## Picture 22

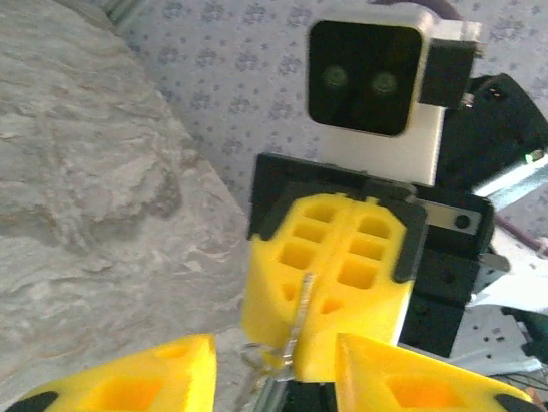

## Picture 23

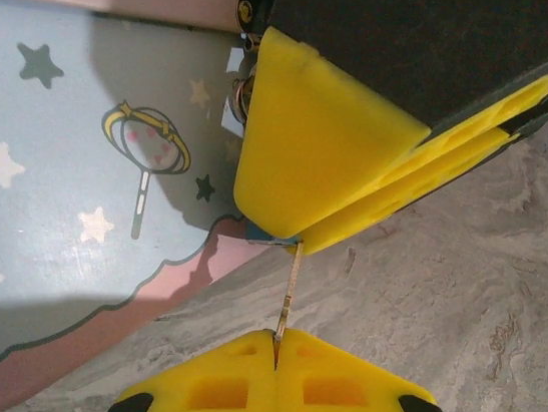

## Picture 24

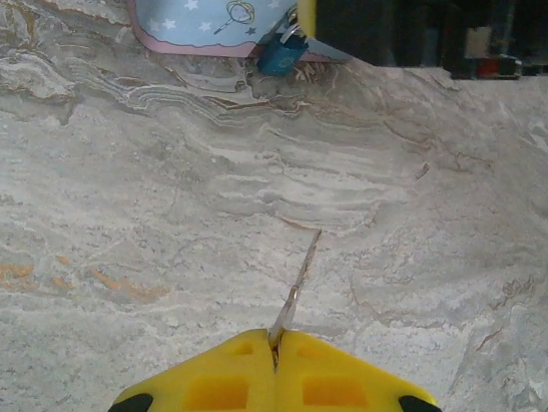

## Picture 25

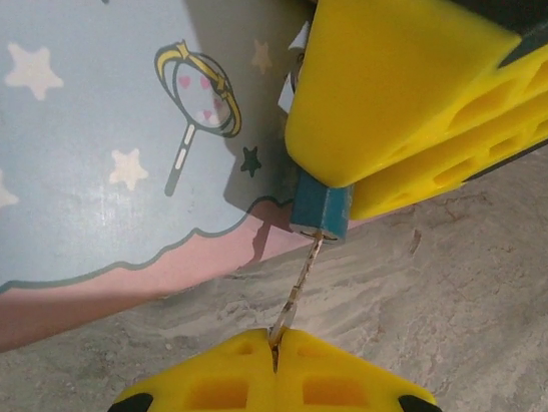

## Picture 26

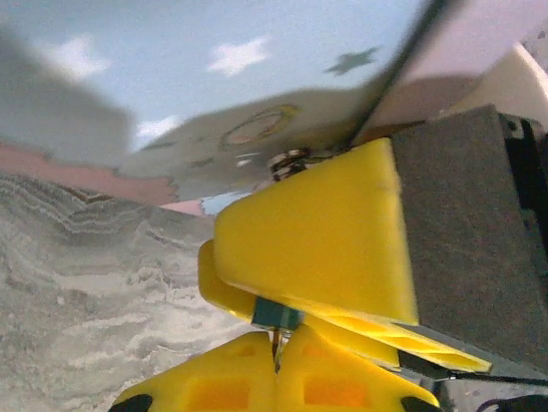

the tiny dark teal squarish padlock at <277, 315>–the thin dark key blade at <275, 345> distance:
7 millimetres
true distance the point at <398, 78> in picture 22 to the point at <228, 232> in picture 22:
593 millimetres
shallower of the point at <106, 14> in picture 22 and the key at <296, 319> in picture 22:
the key at <296, 319> in picture 22
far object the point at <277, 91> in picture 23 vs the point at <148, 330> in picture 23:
the point at <148, 330> in picture 23
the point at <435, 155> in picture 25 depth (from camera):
81 millimetres
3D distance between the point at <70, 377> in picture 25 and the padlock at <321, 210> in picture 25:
135 millimetres
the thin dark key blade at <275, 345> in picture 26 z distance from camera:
82 millimetres
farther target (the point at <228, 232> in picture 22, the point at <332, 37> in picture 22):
the point at <228, 232> in picture 22
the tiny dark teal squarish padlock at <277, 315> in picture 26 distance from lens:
87 millimetres
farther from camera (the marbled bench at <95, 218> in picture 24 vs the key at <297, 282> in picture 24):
the key
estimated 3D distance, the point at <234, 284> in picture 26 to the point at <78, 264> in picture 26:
74 millimetres
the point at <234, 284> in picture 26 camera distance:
81 millimetres
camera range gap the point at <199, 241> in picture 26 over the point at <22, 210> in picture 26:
68 millimetres
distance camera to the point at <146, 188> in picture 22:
589 millimetres
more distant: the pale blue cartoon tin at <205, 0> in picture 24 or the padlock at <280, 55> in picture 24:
the padlock
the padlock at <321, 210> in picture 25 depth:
82 millimetres
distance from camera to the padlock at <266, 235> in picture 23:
89 millimetres
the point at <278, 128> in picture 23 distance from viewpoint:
74 millimetres
